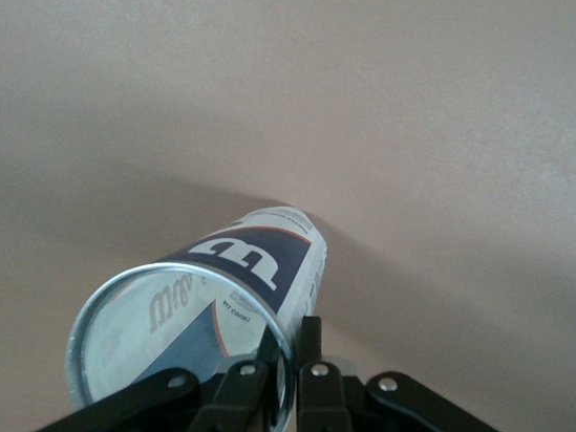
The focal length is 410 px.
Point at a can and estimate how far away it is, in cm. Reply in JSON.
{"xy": [193, 310], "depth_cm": 20.3}
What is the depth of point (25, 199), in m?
0.336
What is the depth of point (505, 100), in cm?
30.7
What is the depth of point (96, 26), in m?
0.310
